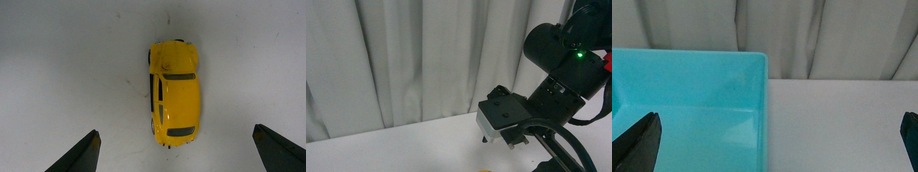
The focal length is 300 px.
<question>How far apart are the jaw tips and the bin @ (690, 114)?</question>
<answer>Looks like 0.389m.</answer>
